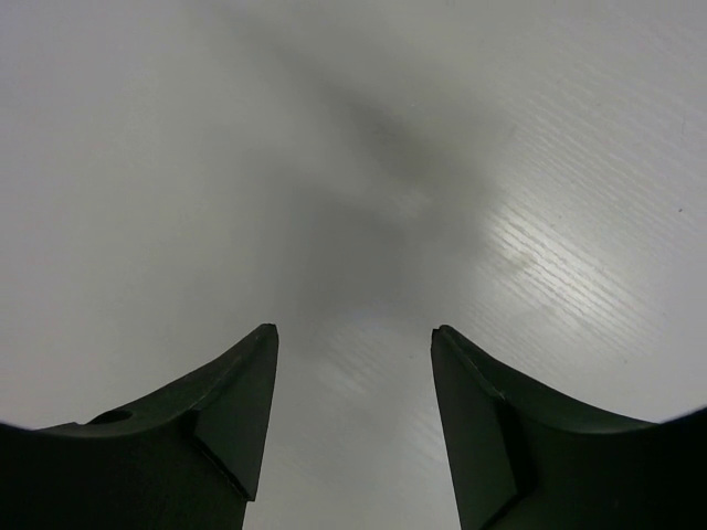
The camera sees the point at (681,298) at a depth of 20.2 cm.
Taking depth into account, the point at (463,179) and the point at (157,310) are 18.8 cm apart.
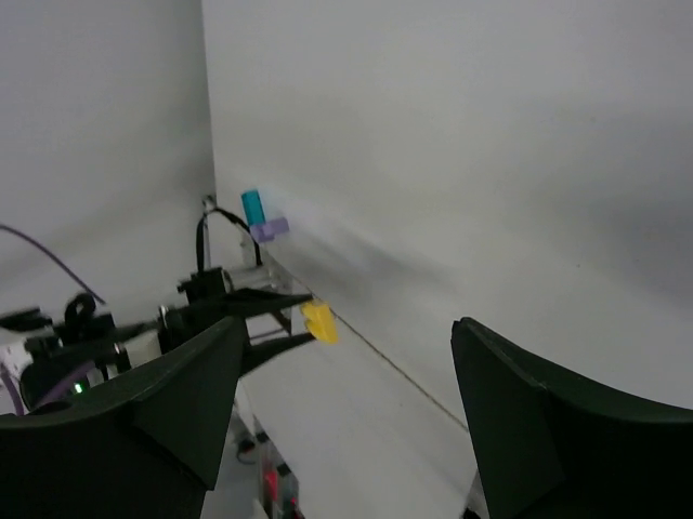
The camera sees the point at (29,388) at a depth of 33.1 cm.
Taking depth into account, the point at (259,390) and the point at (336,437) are 34.0 cm apart.
